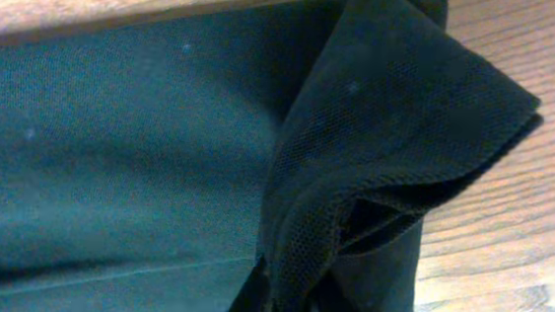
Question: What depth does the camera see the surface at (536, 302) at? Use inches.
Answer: 6.9 inches

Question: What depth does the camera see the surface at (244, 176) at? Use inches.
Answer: 5.9 inches

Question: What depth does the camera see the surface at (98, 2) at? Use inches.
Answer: 5.3 inches

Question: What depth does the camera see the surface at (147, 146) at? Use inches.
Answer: 5.8 inches

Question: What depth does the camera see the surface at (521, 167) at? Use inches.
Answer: 6.0 inches

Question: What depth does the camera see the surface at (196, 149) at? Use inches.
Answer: 5.8 inches

